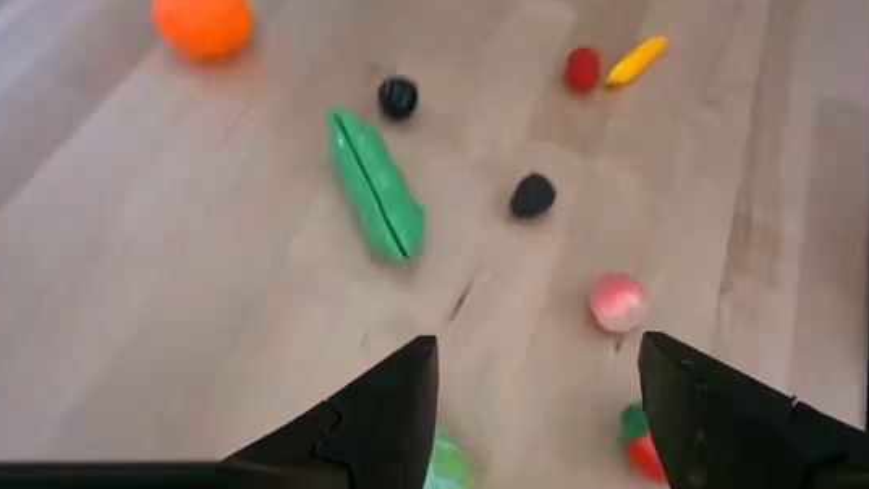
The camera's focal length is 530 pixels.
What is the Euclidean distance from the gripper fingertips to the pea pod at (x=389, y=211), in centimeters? I estimate 16.6 centimeters.
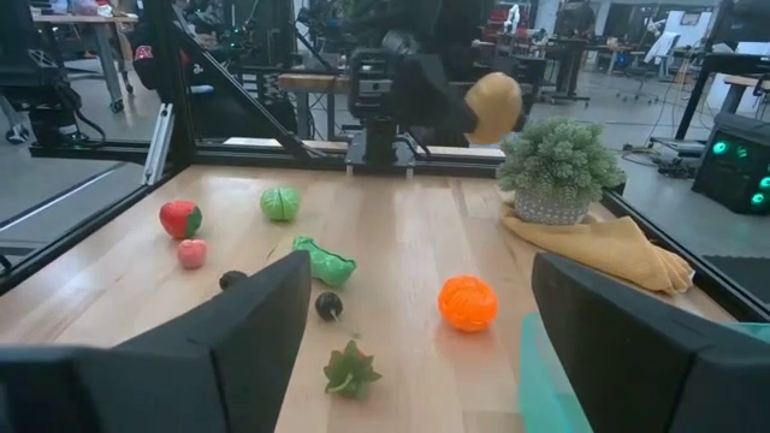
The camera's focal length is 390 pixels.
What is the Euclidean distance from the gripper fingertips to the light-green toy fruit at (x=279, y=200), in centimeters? I estimate 42.9 centimeters.
